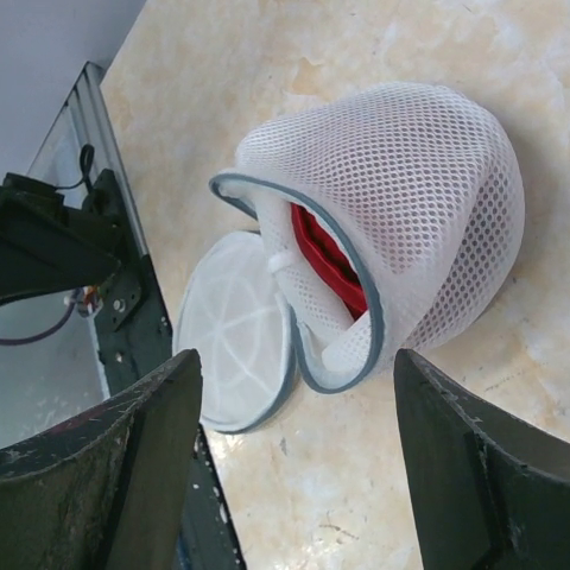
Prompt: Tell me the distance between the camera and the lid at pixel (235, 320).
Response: 41cm

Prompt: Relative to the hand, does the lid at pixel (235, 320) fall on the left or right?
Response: Left

